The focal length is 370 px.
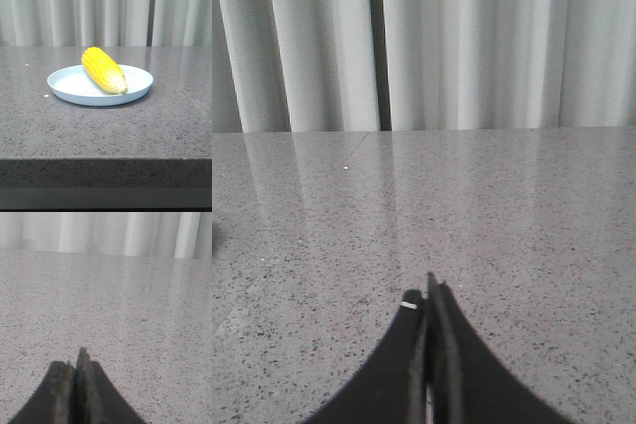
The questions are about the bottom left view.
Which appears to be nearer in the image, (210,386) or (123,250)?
(210,386)

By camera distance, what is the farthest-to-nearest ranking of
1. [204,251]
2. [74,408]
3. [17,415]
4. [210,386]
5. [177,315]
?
[204,251] → [177,315] → [210,386] → [74,408] → [17,415]

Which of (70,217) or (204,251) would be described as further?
(204,251)

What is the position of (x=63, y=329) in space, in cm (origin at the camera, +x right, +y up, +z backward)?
(-4.5, -1.2, -39.0)

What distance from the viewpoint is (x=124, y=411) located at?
0.290 feet

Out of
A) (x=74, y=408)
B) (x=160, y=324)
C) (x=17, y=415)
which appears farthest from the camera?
(x=160, y=324)

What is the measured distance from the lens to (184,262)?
28.86 inches

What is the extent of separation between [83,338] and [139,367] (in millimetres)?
72

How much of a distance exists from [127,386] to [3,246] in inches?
20.15

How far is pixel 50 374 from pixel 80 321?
305 millimetres

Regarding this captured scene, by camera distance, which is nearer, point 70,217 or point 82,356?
point 82,356

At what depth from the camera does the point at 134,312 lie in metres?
0.453

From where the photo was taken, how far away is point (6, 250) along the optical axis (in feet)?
2.338

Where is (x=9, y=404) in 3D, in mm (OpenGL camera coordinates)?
(-69, -62, -263)

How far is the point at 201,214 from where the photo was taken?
0.746 metres

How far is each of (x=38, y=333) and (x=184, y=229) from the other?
0.471 metres

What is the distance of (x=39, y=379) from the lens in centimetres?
29.8

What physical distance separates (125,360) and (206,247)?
51.1 cm

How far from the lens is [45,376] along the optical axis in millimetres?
108

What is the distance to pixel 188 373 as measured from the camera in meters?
0.329

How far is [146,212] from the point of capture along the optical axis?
0.723m

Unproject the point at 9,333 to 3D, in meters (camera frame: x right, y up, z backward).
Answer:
(-0.098, -0.016, -0.369)
